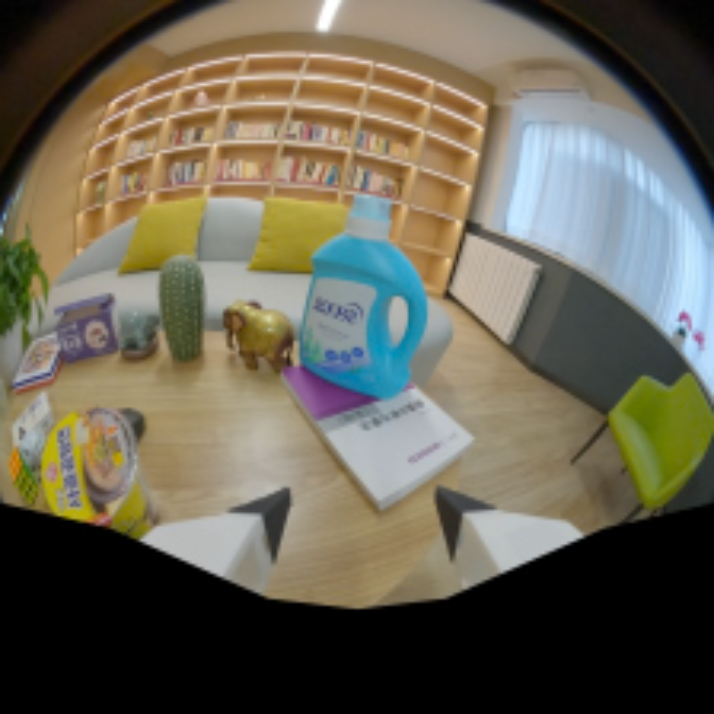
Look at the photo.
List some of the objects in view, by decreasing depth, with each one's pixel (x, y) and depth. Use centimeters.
- light gray sofa: [231, 227], 111.6 cm
- yellow pillow: [291, 231], 106.7 cm
- yellow pillow: [164, 231], 92.5 cm
- golden elephant figurine: [259, 333], 41.3 cm
- blue detergent bottle: [342, 333], 38.7 cm
- green cactus: [180, 278], 35.0 cm
- white and purple book: [390, 447], 34.6 cm

